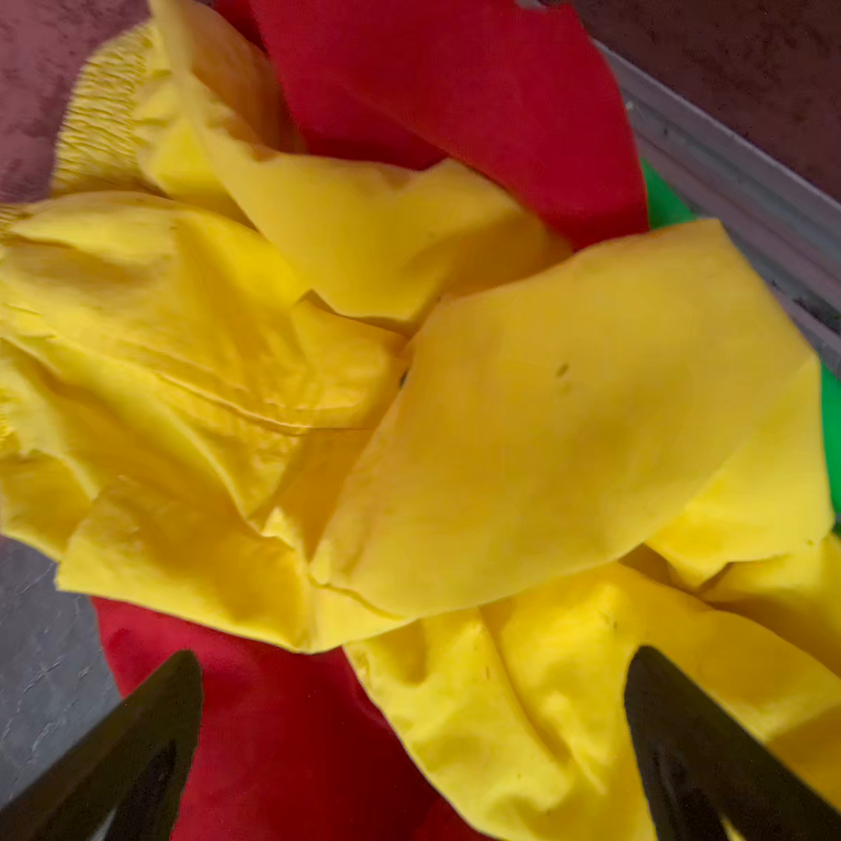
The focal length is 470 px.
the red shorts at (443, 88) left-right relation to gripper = right
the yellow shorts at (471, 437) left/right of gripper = right
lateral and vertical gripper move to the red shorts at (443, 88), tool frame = right 1.1 cm, up 10.3 cm
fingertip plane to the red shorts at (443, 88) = 9.0 cm
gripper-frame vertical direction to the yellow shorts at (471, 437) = up
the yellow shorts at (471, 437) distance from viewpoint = 13.0 cm
